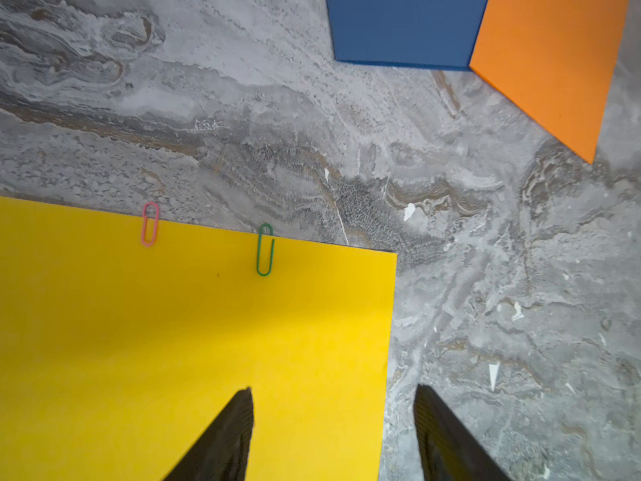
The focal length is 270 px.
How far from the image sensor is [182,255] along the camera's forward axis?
0.483 feet

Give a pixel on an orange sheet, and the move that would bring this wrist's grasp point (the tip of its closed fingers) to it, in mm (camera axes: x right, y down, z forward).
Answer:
(552, 62), offset (194, -195, 129)

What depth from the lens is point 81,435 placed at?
132mm

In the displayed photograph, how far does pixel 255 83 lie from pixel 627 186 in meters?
0.338

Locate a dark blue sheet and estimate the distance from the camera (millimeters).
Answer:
(401, 29), 187 millimeters

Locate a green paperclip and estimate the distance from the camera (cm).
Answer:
(265, 250), 15.8 cm

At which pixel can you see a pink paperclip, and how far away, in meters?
[150,225], 0.145 meters

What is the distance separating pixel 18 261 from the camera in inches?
5.16

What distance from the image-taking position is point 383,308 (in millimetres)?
171

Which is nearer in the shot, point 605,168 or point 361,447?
point 361,447

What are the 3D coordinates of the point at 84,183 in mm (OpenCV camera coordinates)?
(-116, -26, 139)

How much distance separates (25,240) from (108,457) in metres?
0.104

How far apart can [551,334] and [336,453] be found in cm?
19.0

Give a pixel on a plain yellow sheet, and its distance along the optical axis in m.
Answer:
(164, 354), 0.142 m

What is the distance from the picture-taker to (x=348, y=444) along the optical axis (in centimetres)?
16.2

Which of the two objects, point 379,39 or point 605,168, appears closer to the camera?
point 379,39

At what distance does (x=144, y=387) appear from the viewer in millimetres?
139

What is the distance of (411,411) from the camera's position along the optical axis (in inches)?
6.86

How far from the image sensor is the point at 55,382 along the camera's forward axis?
0.131 meters

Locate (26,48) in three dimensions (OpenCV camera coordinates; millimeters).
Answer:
(-139, -85, 137)

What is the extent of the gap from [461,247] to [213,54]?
0.643ft
